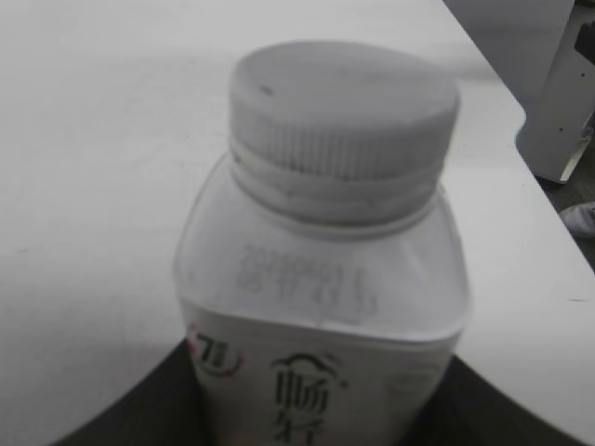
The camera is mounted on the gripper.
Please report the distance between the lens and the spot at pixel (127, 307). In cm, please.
The depth is 18 centimeters.
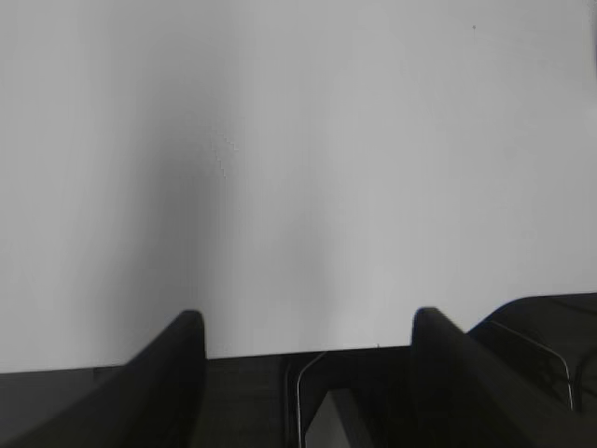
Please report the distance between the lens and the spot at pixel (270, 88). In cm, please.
The depth is 28 centimeters.
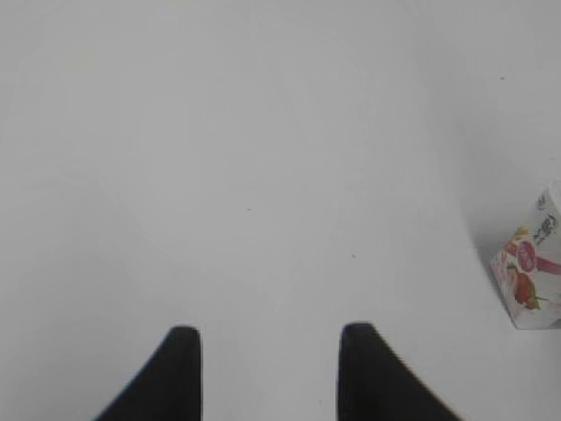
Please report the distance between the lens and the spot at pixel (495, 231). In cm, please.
The depth is 46 centimeters.
